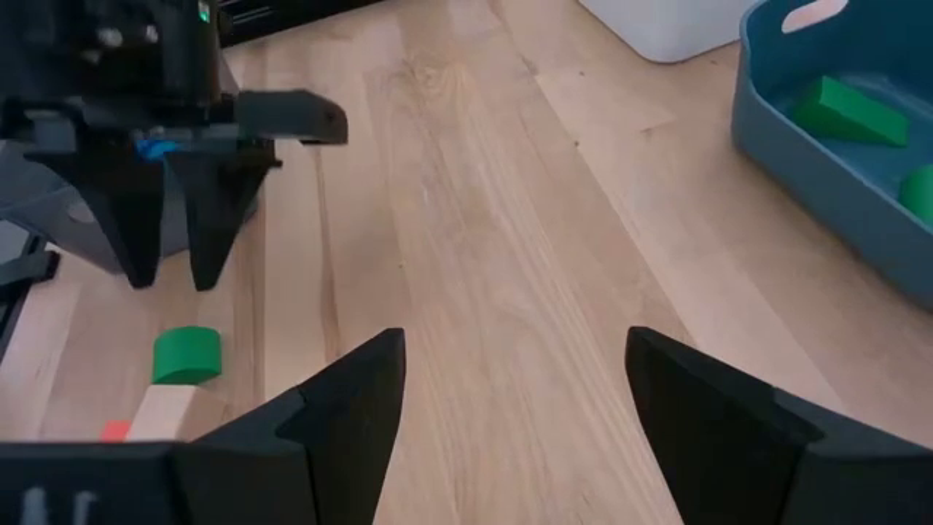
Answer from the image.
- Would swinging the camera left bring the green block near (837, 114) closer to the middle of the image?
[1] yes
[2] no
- 2
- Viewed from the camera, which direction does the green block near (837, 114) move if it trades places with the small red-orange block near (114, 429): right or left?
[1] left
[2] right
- 1
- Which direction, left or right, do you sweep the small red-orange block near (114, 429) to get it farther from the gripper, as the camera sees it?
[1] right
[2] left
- 2
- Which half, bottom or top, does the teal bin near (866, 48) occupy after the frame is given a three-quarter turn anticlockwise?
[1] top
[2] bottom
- 2
